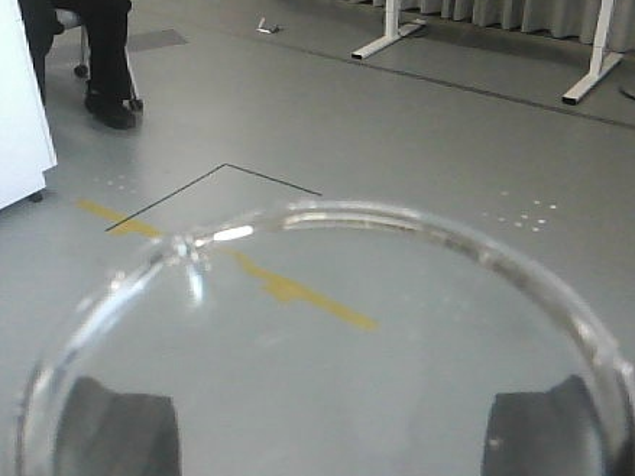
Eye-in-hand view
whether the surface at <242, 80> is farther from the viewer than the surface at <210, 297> Yes.
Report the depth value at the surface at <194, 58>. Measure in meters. 3.54
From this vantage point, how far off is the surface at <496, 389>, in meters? 0.11
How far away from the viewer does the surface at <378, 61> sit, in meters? 3.47
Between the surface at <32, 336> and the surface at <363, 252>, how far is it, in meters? 1.83
